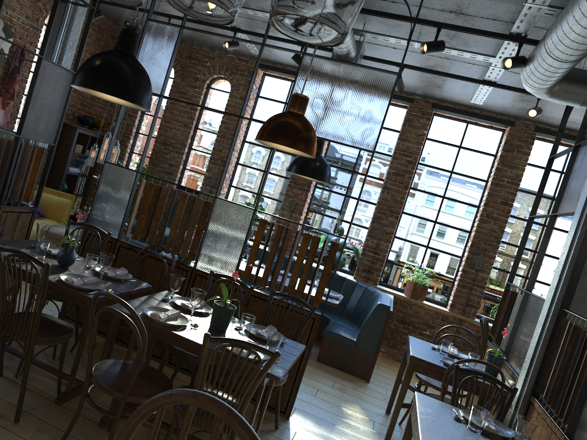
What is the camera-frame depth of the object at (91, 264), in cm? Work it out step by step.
Opposite edges: (93, 253), (88, 274)
Real size across the line of sight: about 13.7 cm
Size in pixels = sqrt((93 - 88)^2 + (274 - 253)^2) = 22 px
Focal length: about 510 px
Distance from the camera = focal length * real size / size in pixels = 510 * 13.7 / 22 = 317.6 cm
